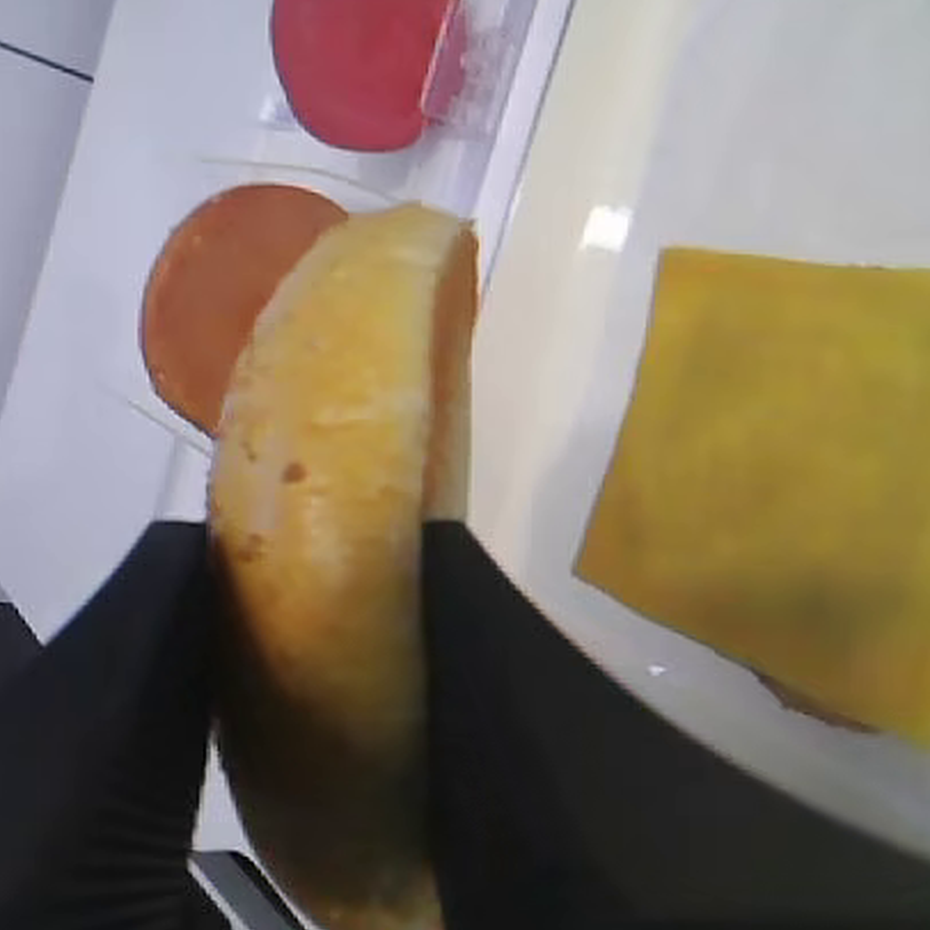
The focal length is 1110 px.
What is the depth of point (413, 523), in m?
0.112
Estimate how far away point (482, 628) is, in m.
0.092
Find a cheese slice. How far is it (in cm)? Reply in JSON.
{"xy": [812, 484], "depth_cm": 22.4}
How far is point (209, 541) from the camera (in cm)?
11.5
